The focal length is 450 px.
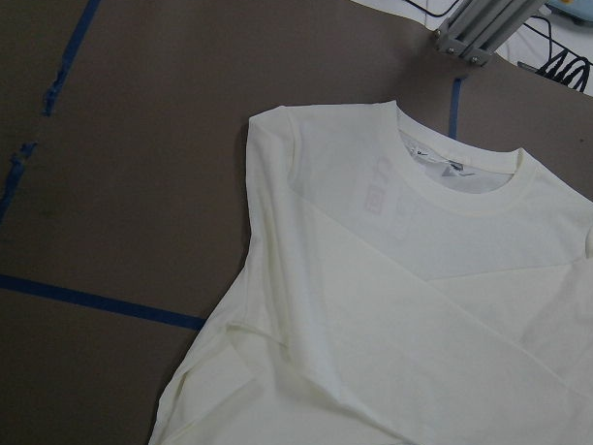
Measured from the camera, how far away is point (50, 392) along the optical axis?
1.057 feet

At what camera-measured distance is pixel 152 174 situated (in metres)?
0.396

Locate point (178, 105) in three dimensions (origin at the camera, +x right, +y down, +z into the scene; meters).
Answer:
(-0.111, -0.110, 0.424)

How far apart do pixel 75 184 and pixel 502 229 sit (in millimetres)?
423

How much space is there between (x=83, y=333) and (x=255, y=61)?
0.303 m

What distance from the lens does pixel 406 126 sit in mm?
494

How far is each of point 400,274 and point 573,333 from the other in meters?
0.204

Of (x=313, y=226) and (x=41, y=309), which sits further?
(x=313, y=226)

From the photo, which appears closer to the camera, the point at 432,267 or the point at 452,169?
the point at 432,267

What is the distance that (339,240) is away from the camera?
0.427 meters

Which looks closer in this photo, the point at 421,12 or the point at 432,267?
the point at 432,267

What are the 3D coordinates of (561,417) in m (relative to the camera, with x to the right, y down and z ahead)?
(0.258, 0.190, 0.434)

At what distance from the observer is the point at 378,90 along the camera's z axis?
19.61 inches

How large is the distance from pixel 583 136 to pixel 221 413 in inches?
21.32

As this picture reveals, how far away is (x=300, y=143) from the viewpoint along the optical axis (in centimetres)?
44.9

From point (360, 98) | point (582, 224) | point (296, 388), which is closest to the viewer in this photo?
point (296, 388)

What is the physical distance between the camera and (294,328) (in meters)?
0.388

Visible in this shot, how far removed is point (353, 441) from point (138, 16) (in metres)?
0.438

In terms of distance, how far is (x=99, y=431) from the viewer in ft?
1.060

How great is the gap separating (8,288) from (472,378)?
402 mm

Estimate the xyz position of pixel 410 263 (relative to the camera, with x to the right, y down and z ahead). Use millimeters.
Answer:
(111, 40, 441)

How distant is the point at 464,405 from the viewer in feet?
1.344

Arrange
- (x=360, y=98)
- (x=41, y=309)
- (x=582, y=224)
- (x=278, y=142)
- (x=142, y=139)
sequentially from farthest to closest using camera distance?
(x=582, y=224), (x=360, y=98), (x=278, y=142), (x=142, y=139), (x=41, y=309)
